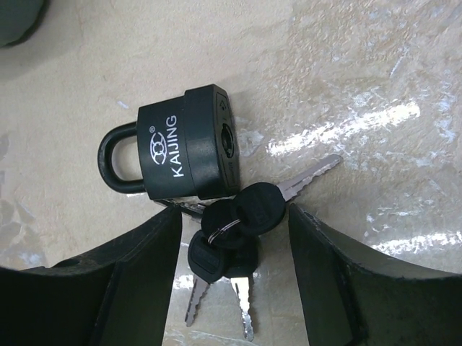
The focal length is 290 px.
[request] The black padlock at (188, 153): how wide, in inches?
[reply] Just about 2.0 in.
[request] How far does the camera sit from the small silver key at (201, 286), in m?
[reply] About 0.171 m from the camera.
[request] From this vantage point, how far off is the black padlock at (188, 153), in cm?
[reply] Its depth is about 13.9 cm.
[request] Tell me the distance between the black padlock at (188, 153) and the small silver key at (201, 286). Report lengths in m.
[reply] approx 0.084 m
